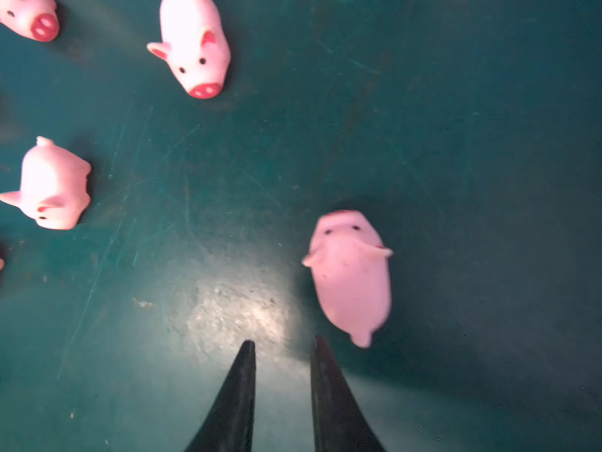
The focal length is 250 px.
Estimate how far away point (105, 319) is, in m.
0.16
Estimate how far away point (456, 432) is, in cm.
11.1
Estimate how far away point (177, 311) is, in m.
0.15
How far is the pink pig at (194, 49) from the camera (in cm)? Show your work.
True size ≈ 3.8 cm
Edge pixels: (148, 49), (229, 49)
Size in the image = 229 − 148 = 81 px
Depth = focal length × true size ÷ size in the image = 250 × 3.8 ÷ 81 = 11.7 cm
